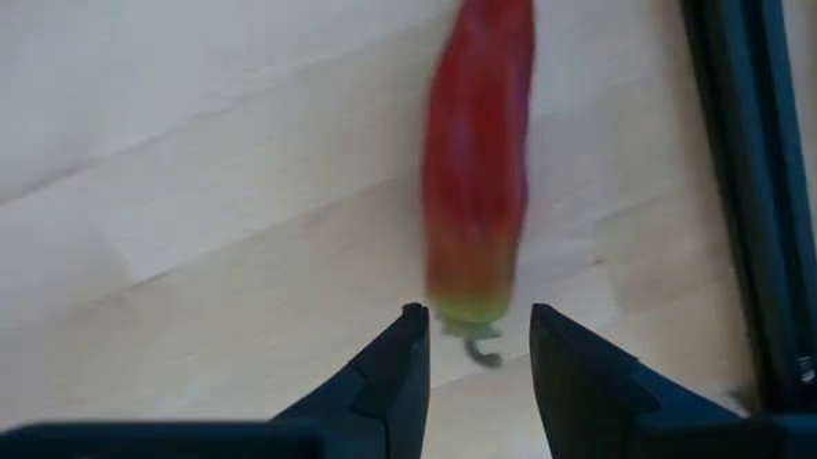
Query: The black frame rail at pixel <752, 193> is the target. How far do I shift sideways and vertically to align?
Result: right 107 mm, then up 17 mm
Query: How far forward along the gripper's axis does the black frame rail at pixel <752, 193> sit relative to the gripper's fingertips?
Result: 67 mm
